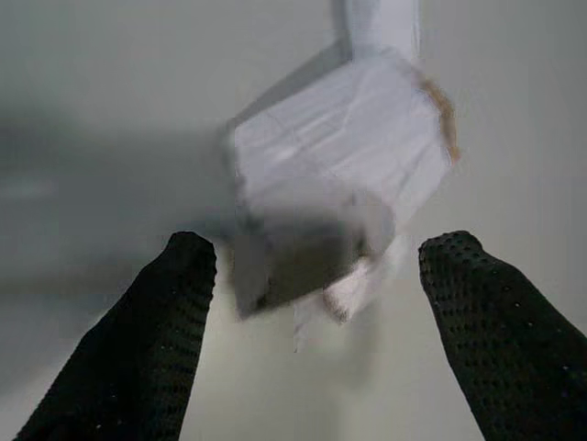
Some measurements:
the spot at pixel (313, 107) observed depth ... 117 mm
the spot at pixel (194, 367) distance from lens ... 77 mm
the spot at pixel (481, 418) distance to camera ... 71 mm
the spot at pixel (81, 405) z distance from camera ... 51 mm
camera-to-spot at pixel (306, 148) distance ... 112 mm
